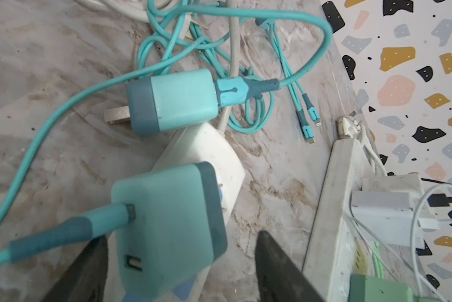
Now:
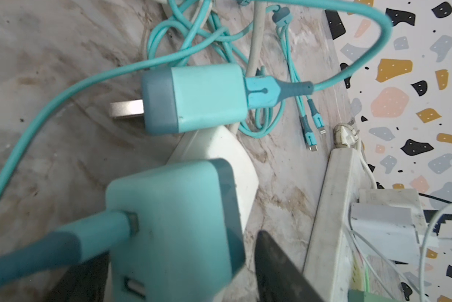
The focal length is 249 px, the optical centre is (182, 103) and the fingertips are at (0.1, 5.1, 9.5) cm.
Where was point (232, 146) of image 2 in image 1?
[216, 141]
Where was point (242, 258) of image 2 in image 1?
[225, 240]
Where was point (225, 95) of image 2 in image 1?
[197, 96]
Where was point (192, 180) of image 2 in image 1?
[179, 178]
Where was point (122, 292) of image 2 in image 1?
[125, 267]
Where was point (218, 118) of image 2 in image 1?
[191, 117]
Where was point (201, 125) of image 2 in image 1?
[177, 123]
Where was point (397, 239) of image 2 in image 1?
[396, 223]
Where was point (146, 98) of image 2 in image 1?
[131, 104]
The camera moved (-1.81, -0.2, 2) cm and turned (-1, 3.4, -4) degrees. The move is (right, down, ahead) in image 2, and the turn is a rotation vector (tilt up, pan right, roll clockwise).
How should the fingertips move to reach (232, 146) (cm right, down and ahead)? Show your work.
In image 1: (216, 141)
Lens distortion: small
Without the rotation = (216, 141) rotated by (1, -3.4, 4) degrees = (198, 138)
Disparity in x = 198 − 232 = -34 px
Pixels from centre = 198 − 182 = 16 px
Depth = (focal length × move right − pixels from centre × move ahead) ÷ disparity = (249 × (-1.81) − 16 × 2) ÷ (-34) = (-450.69 − 32) ÷ (-34) = -482.69 ÷ (-34) = 14.2 cm
Right of the camera ≈ 2.9 cm
Down from the camera ≈ 2.3 cm
Offset = (right, down, depth) − fingertips = (2.9, 2.3, 14.2) − (0.1, 5.1, 9.5) = (2.8, -2.8, 4.7) cm
Would the fingertips close on that exact spot? no
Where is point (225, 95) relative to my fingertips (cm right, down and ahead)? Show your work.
In image 1: (197, 96)
Lens distortion: small
Without the rotation = (197, 96) rotated by (1, -3.4, 4) degrees = (183, 92)
Disparity in x = 183 − 225 = -42 px
Pixels from centre = 183 − 182 = 1 px
Depth = (focal length × move right − pixels from centre × move ahead) ÷ disparity = (249 × (-1.81) − 1 × 2) ÷ (-42) = (-450.69 − 2) ÷ (-42) = -452.69 ÷ (-42) = 10.8 cm
Right of the camera = (x − centre x) × depth ÷ focal length = (225 − 182) × 10.8 ÷ 249 = 1.9 cm
Down from the camera = (y − centre y) × depth ÷ focal length = (95 − 103) × 10.8 ÷ 249 = -0.3 cm
Offset = (right, down, depth) − fingertips = (1.9, -0.3, 10.8) − (0.1, 5.1, 9.5) = (1.8, -5.4, 1.3) cm
Would the fingertips close on that exact spot? no
